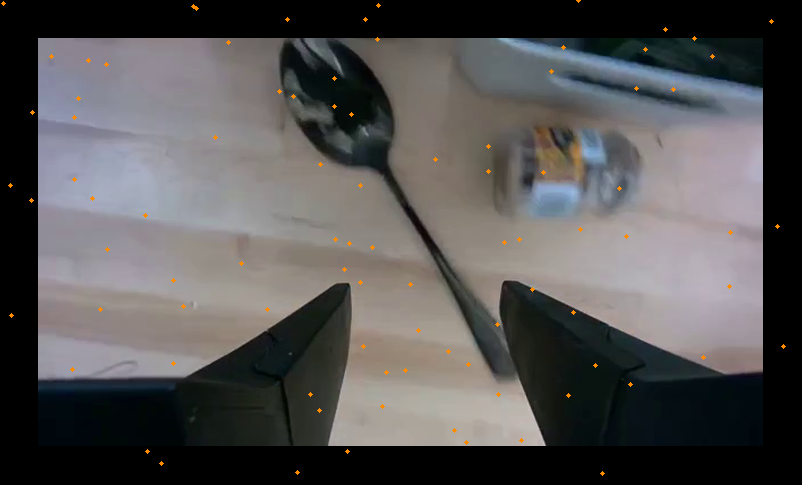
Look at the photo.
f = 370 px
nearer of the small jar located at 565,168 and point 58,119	The small jar located at 565,168
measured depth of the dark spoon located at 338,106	16.9 centimetres
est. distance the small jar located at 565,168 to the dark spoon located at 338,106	10.3 centimetres
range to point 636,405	5.5 centimetres
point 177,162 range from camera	20.0 centimetres
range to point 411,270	20.0 centimetres
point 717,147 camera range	18.2 centimetres
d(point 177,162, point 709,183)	27.9 centimetres
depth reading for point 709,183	18.5 centimetres
